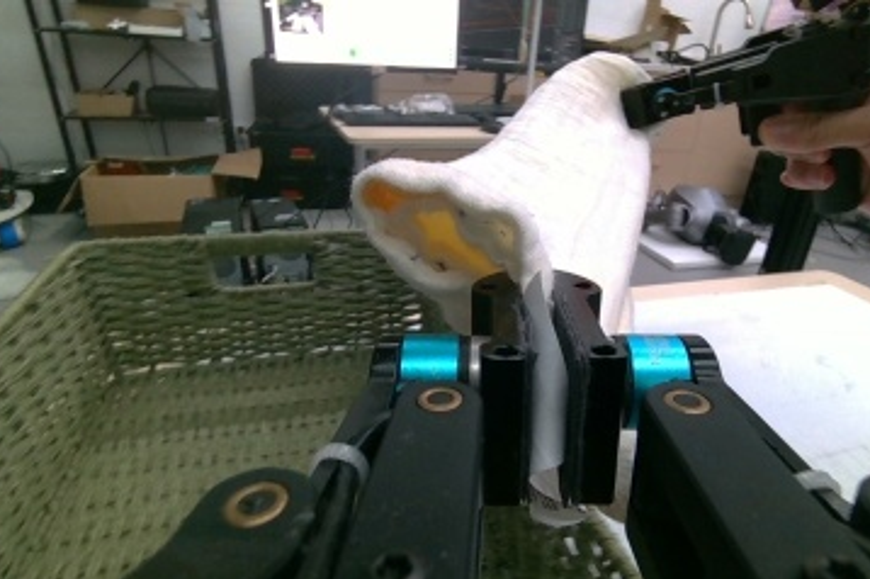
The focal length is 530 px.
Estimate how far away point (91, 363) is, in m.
0.374
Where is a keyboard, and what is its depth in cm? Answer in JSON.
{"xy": [356, 117], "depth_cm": 168.4}
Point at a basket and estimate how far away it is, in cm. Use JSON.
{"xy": [159, 383], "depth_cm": 41.7}
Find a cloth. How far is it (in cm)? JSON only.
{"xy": [470, 212], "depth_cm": 11.9}
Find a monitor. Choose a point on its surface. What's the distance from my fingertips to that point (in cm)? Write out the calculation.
Where the fingertips would meet: pixel (524, 327), depth ≈ 11.4 cm
Monitor: pixel (377, 32), depth ≈ 169.5 cm
Ahead = object depth − fingertip depth = 169.5 − 11.4 = 158.1 cm
Right of the fingertips ≈ -33.6 cm
Down from the fingertips ≈ -84.4 cm
Total distance = √(ahead² + right² + down²) = √(158.1² + (-33.6)² + (-84.4)²) = 182.3 cm
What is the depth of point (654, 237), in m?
2.753
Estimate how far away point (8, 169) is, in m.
2.552
